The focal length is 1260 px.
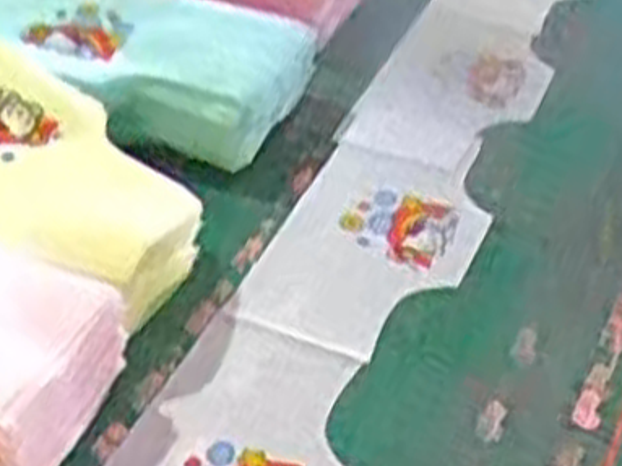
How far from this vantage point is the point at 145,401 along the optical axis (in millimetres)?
791

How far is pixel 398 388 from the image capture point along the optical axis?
0.817 m

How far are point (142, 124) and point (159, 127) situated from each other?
0.056 ft

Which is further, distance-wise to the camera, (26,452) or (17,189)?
(17,189)

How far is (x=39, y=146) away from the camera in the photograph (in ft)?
2.821

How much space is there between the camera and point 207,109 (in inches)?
38.08

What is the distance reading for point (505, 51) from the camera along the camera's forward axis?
1.124m

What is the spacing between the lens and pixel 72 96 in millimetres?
896

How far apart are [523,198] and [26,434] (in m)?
0.509

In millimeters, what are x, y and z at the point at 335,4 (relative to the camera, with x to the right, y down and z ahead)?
(20, -193, 1081)

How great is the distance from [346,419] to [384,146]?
30.5cm

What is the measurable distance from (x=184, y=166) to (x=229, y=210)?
0.216 ft

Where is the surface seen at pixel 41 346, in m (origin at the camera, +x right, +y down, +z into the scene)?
(-0.155, 0.066, 0.716)

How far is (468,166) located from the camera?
40.49 inches

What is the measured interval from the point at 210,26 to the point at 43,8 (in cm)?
14.0

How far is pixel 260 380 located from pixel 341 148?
0.899ft

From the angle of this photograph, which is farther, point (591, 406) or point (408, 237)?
point (408, 237)

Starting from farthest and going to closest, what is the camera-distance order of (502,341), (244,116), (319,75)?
(319,75) > (244,116) > (502,341)

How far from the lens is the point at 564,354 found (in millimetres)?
843

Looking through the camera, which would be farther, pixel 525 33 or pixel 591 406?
pixel 525 33

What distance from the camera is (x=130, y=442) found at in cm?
76.0

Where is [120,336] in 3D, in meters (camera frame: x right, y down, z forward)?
(-0.117, 0.064, 0.771)

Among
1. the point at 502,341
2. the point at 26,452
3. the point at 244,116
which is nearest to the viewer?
the point at 26,452
